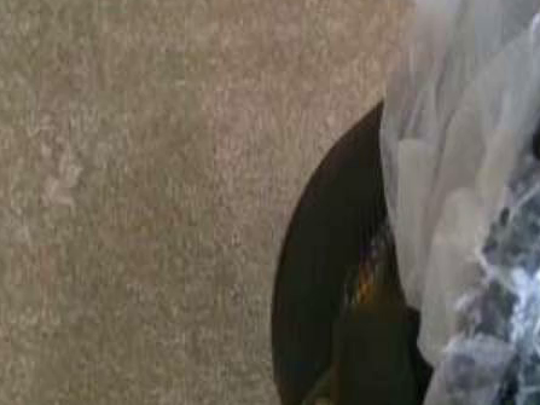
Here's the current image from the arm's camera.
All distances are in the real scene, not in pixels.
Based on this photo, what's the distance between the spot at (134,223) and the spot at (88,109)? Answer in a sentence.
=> Going straight from the spot at (134,223) to the spot at (88,109) covers 4.8 centimeters.
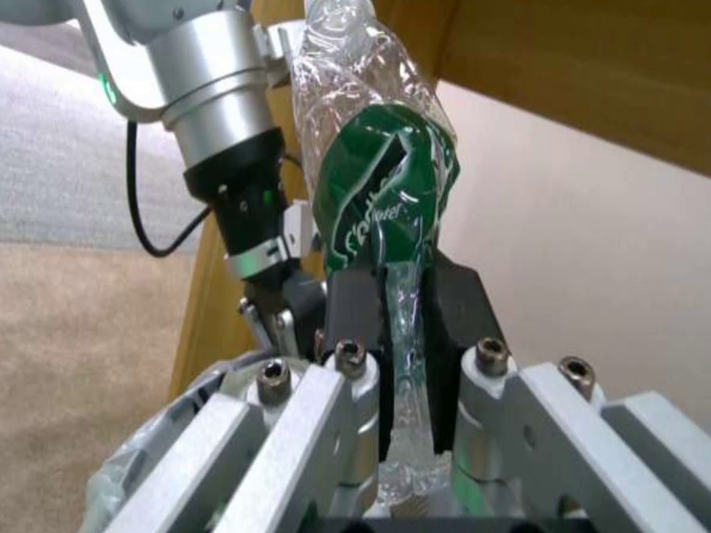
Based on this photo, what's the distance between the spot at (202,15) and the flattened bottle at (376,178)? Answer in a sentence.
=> Going straight from the spot at (202,15) to the flattened bottle at (376,178) covers 14.2 centimeters.
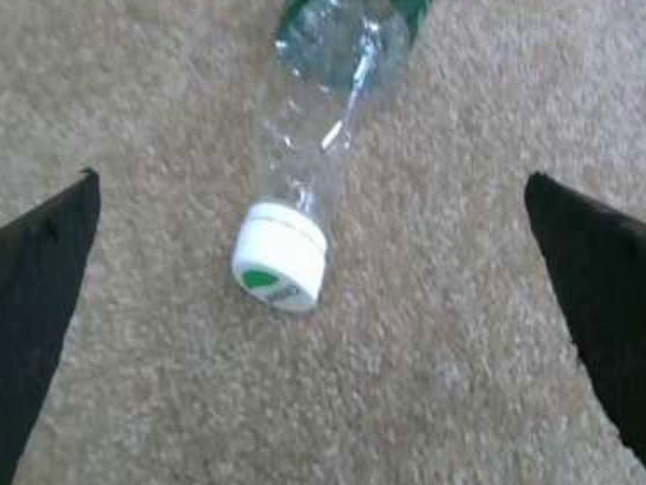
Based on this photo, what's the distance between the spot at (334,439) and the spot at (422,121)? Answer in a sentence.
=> Going straight from the spot at (334,439) to the spot at (422,121) covers 12.4 centimeters.
